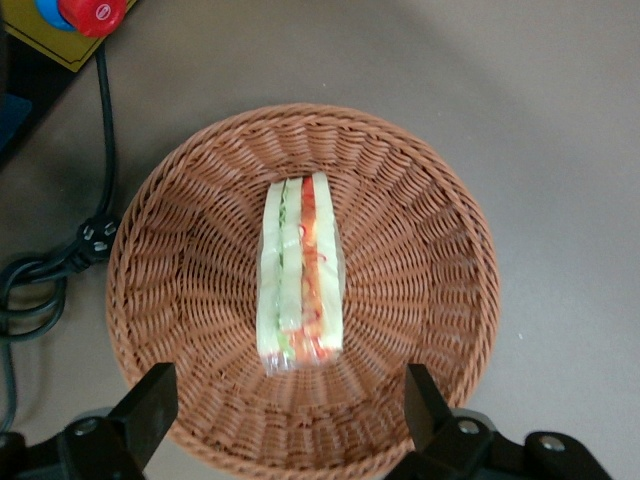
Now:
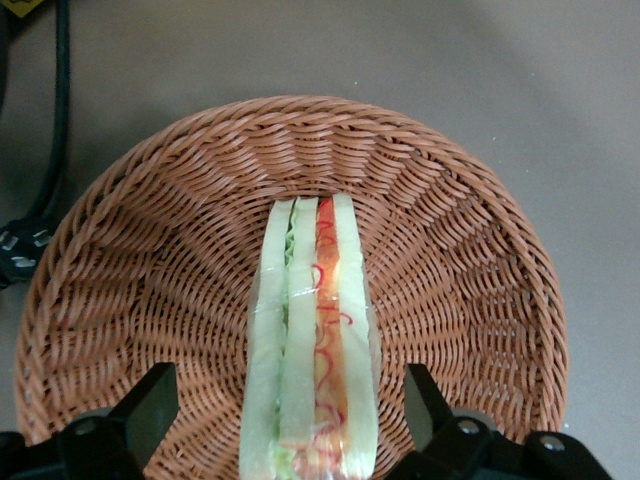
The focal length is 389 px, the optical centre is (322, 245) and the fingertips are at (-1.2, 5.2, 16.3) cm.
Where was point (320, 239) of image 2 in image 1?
[304, 207]
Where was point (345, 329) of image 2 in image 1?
[321, 264]
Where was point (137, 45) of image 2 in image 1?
[157, 78]
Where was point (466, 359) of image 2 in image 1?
[431, 290]
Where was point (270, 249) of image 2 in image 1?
[269, 218]
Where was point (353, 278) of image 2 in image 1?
[327, 231]
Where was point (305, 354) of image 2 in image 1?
[294, 281]
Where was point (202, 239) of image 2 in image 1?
[221, 218]
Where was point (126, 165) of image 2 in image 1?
[162, 170]
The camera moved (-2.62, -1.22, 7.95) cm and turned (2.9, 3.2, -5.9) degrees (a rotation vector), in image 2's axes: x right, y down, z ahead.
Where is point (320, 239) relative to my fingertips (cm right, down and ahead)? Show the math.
Match in image 1: (304, 207)
Lens distortion: small
Corrected for the turn = (304, 207) rotated by (-2.9, -3.2, 5.9) degrees = (285, 224)
Shift in x = 285 - 320 = -35 px
Pixels from centre = 285 - 322 = -37 px
Depth = (focal length * move right - pixels from centre * move ahead) / shift = (389 * (-2.62) - (-37) * 7.95) / (-35) = (-1019.18 - (-294.15)) / (-35) = -725.03 / (-35) = 20.7 cm
Right of the camera = (x - centre x) * depth / focal length = (320 - 322) * 20.7 / 389 = -0.1 cm
Down from the camera = (y - centre y) * depth / focal length = (239 - 245) * 20.7 / 389 = -0.3 cm
Offset = (right, down, depth) - fingertips = (-0.1, -0.3, 20.7) - (-1.2, 5.2, 16.3) = (1.1, -5.5, 4.4) cm
Between the fingers? no
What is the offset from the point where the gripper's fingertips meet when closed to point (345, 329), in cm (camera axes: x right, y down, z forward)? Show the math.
Match in image 1: (321, 264)
Lens distortion: small
Corrected for the turn = (321, 264) rotated by (-2.9, -3.2, 5.9) degrees = (296, 282)
Shift in x = 296 - 345 = -49 px
Pixels from centre = 296 - 322 = -26 px
Depth = (focal length * move right - pixels from centre * move ahead) / shift = (389 * (-2.62) - (-26) * 7.95) / (-49) = (-1019.18 - (-206.7)) / (-49) = -812.48 / (-49) = 16.6 cm
Right of the camera = (x - centre x) * depth / focal length = (345 - 322) * 16.6 / 389 = 1.0 cm
Down from the camera = (y - centre y) * depth / focal length = (329 - 245) * 16.6 / 389 = 3.6 cm
Offset = (right, down, depth) - fingertips = (1.0, 3.6, 16.6) - (-1.2, 5.2, 16.3) = (2.2, -1.6, 0.3) cm
Between the fingers? maybe
